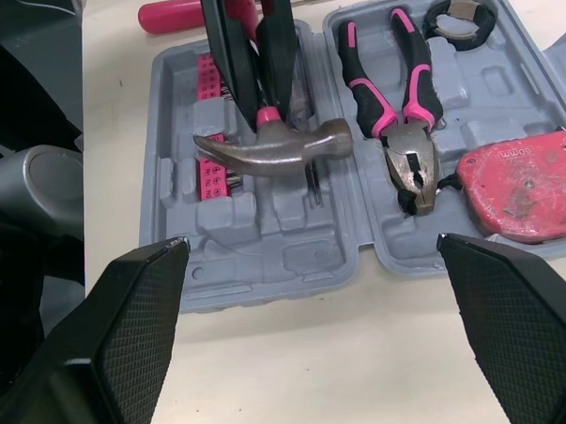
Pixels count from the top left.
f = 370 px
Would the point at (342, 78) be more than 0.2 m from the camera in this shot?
yes
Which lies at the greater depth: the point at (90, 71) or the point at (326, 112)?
point at (90, 71)
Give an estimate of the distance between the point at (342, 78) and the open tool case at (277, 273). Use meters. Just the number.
0.134
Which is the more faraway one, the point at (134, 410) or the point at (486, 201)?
point at (486, 201)
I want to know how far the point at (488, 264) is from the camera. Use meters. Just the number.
0.079
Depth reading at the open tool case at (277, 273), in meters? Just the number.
0.205
